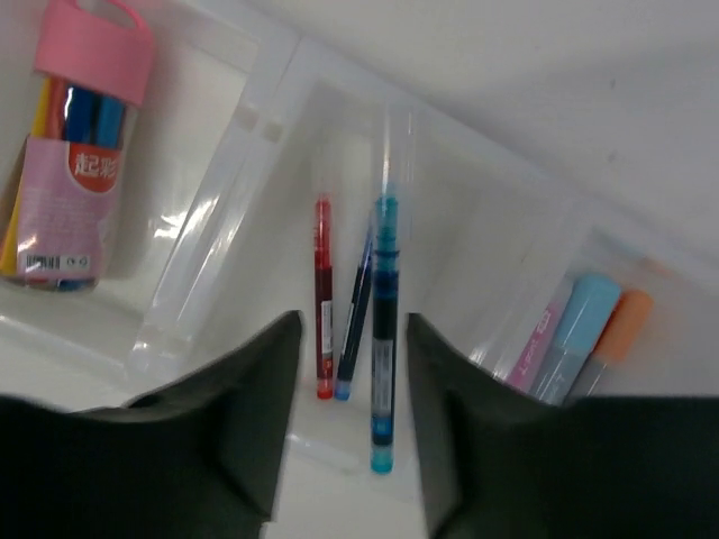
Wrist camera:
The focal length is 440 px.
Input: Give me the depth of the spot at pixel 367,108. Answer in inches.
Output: 6.7in
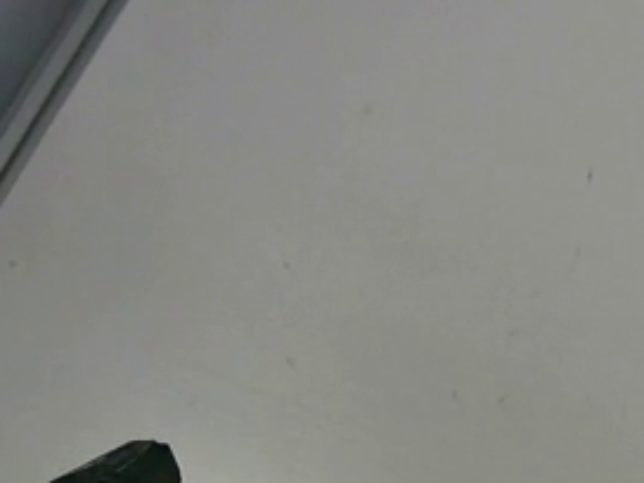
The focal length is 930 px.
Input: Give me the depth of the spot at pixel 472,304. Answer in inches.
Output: 20.6in
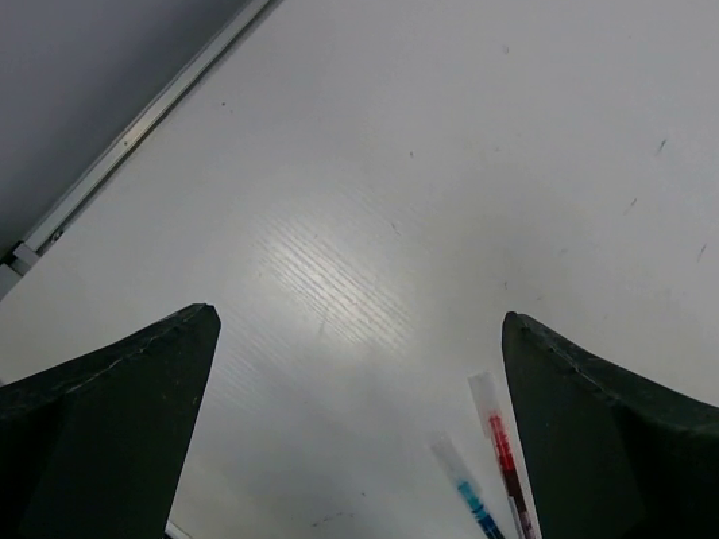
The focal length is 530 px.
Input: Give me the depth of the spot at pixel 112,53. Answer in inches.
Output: 14.4in
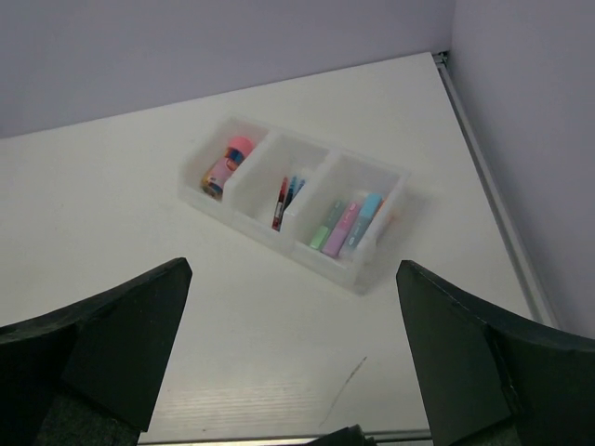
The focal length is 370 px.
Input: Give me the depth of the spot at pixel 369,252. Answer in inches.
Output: 19.7in
